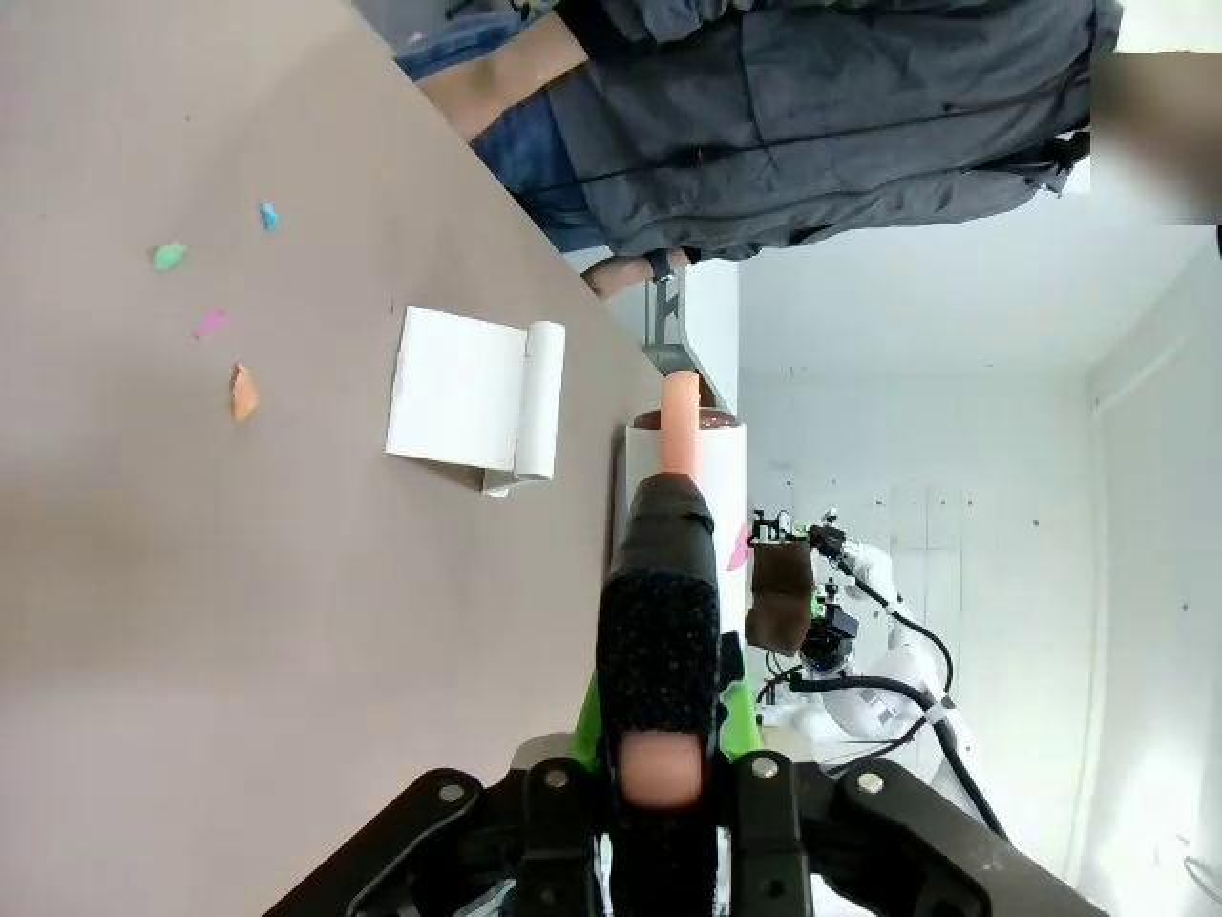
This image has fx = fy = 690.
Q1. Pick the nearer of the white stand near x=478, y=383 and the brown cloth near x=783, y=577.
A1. the white stand

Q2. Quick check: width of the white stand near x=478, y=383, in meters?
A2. about 0.113 m

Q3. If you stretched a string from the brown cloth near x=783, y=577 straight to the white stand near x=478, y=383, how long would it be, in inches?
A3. about 22.8 in

